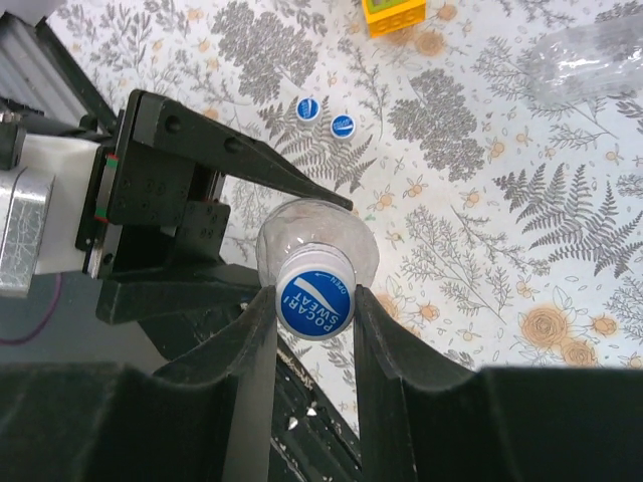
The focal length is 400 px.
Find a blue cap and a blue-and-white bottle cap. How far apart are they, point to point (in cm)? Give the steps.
Blue cap: at (308, 109), depth ≈ 45.5 cm
Blue-and-white bottle cap: at (315, 280), depth ≈ 13.5 cm
Difference in the image plane ≈ 16.9 cm
Depth difference = 45.5 - 13.5 = 32.0 cm
Total distance = √(difference in the image plane² + depth difference²) = √(16.9² + 32.0²) = 36.2 cm
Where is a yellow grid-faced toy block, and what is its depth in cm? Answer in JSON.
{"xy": [385, 20], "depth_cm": 42.9}
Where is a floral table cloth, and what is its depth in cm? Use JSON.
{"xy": [496, 198], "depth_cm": 42.2}
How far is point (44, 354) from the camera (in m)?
0.541
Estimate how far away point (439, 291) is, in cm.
43.1
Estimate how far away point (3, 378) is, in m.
0.034
